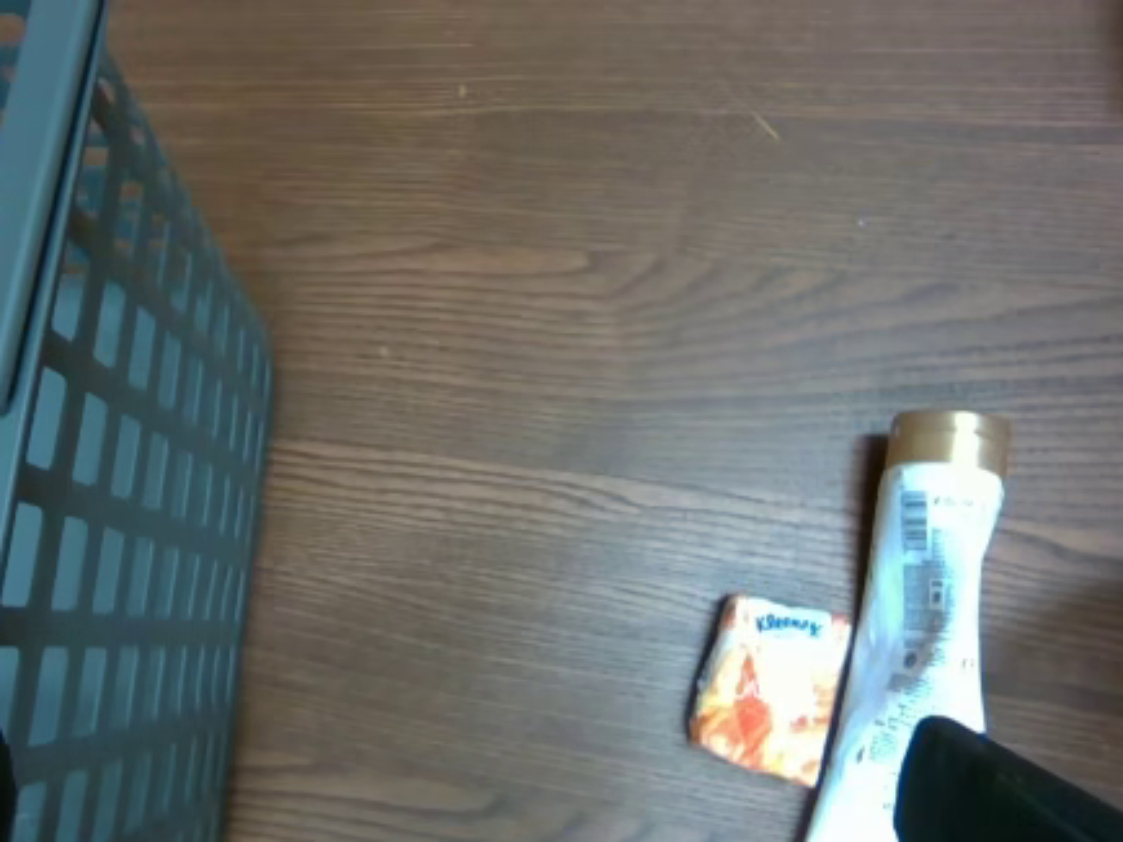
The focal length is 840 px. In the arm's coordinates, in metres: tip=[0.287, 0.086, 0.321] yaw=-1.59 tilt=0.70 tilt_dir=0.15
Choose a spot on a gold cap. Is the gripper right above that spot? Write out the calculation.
Gold cap: pixel (959, 437)
Spot straight below the gripper: (531, 693)
Offset right in the image ≈ 0.186 m
Offset up in the image ≈ 0.110 m
Image right, in the arm's axes = (cos(yaw), sin(yaw)) = (cos(-1.59), sin(-1.59)) = (-0.019, -1.000)
Image up, in the arm's axes = (-sin(yaw), cos(yaw)) = (1.000, -0.019)
Move = offset right * image right + offset up * image up = 0.186 * (-0.019, -1.000) + 0.110 * (1.000, -0.019) = (0.106, -0.188) m
Target = tip + move = (0.287, 0.086) + (0.106, -0.188) = (0.393, -0.102) m
Distance to move = sqrt(0.106^2 + (-0.188)^2) = 0.216 m
Lined up (within 0.02 m)? 0.216 >= 0.02, so no
